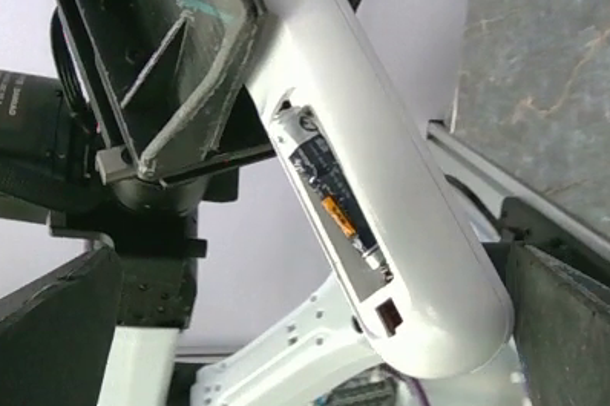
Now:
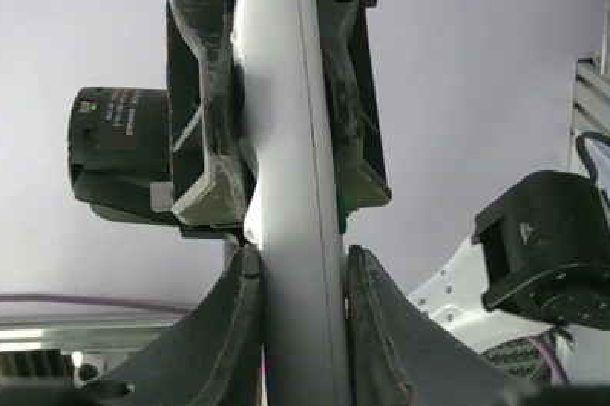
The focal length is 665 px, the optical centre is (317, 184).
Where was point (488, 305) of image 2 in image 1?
[358, 327]
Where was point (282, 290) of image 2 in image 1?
moved
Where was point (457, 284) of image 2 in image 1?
[328, 308]
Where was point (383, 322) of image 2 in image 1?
on the gripper
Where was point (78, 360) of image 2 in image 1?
out of view
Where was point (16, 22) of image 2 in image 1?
out of view
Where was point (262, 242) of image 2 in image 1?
moved
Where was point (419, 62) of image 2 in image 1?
hidden
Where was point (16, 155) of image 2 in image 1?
out of view
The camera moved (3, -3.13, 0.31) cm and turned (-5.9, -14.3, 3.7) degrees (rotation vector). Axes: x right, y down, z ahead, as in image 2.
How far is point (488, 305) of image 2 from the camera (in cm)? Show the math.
In image 1: (358, 327)
Lens distortion: small
Corrected for the turn = (358, 327) rotated by (5.9, 14.3, -3.7) degrees = (536, 253)
Shift in y = 253 - 305 = -52 px
Pixels from centre = 253 - 184 = 69 px
Depth = (focal length * move down - pixels from centre * move ahead) / shift = (665 * (-3.13) - 69 * 0.31) / (-52) = (-2081.45 - 21.39) / (-52) = -2102.84 / (-52) = 40.4 cm
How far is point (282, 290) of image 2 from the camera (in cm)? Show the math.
In image 1: it moved, so can't triangulate
Estimated depth ~ 12.3 cm
